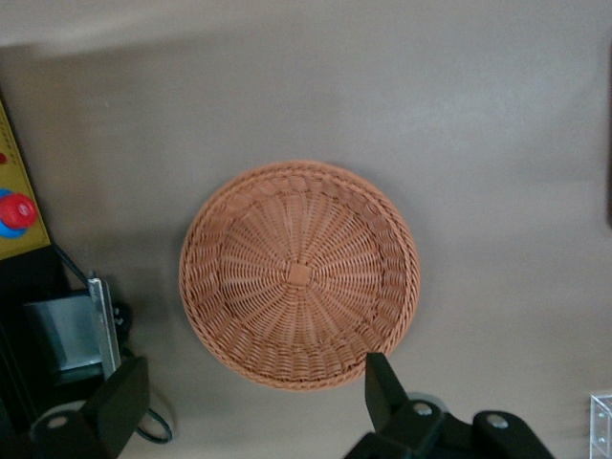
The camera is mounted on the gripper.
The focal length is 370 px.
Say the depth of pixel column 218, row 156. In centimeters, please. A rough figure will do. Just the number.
48
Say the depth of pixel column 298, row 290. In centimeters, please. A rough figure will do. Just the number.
50
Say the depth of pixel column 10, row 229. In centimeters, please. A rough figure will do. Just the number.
43
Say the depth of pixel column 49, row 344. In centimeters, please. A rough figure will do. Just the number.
48
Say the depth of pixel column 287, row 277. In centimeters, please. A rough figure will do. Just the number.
50
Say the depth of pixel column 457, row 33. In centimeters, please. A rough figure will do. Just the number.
44
